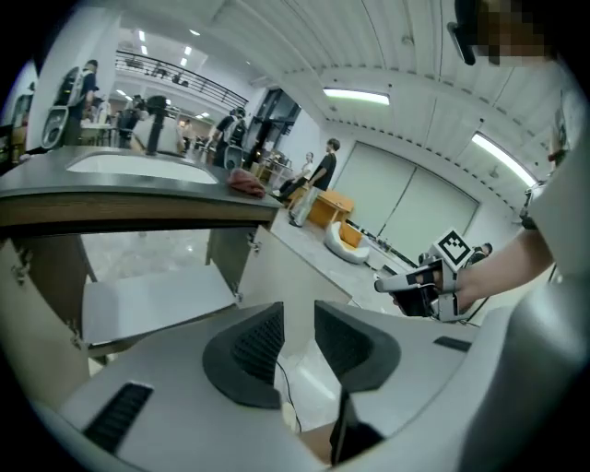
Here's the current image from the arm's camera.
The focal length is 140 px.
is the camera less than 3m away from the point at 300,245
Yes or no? yes
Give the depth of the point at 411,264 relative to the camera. 2.80m from the camera.
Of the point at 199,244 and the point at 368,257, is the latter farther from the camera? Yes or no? yes
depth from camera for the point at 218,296 Maybe 0.61m.
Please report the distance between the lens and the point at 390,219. Estimated at 3.05m.
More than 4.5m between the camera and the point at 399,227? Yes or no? no
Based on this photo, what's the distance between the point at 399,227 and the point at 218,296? It comes to 3.71m.
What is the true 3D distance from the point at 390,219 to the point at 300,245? My estimate is 2.46m.
